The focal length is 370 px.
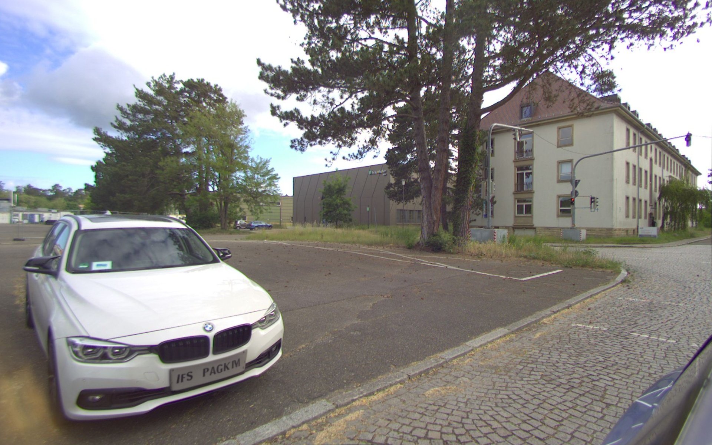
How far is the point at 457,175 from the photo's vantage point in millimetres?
16498

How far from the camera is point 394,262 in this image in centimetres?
1173

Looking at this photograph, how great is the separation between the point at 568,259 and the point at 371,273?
6.95 m

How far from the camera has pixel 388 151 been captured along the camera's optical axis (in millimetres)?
48248

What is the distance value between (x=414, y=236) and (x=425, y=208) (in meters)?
2.48

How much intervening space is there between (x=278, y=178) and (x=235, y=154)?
5229 millimetres

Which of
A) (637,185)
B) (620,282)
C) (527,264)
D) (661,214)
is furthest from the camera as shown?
(661,214)

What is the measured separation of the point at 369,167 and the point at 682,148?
5579 cm

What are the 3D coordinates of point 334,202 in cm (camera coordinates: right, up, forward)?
(-199, 177, 4390)

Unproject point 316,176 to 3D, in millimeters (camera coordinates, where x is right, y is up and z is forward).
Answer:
(-6735, 7698, 70461)

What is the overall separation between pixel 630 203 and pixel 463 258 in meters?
35.7

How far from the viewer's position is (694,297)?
735cm

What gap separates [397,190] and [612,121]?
2153cm

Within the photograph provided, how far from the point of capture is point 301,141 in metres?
17.1

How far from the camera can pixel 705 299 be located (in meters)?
7.18

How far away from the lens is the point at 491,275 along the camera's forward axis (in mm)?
9600

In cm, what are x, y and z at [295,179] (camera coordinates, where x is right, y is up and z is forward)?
(-1145, 765, 7567)

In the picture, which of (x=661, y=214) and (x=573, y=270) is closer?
(x=573, y=270)

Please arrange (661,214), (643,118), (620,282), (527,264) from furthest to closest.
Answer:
1. (661,214)
2. (643,118)
3. (527,264)
4. (620,282)

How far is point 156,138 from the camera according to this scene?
45.9 m

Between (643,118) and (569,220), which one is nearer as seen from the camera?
(569,220)

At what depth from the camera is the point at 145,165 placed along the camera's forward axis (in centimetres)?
3895

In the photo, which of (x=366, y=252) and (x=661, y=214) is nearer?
(x=366, y=252)
